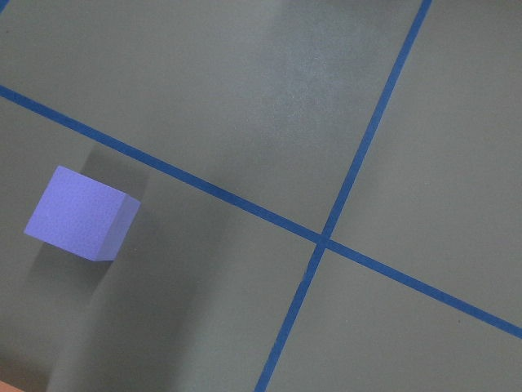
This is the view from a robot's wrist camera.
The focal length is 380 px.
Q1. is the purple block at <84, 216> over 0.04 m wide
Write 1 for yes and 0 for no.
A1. 1

